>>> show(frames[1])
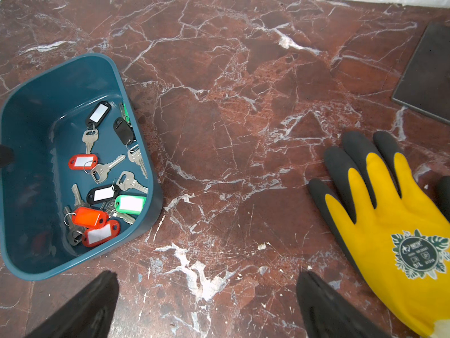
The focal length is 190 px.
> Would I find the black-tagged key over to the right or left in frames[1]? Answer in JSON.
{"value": "left"}
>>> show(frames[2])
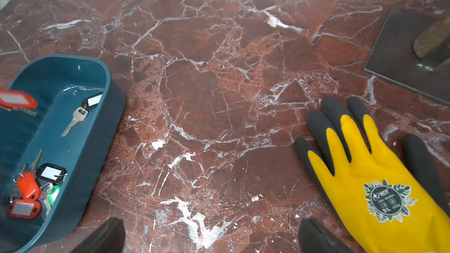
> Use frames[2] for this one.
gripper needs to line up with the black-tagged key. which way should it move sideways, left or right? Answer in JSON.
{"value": "left"}
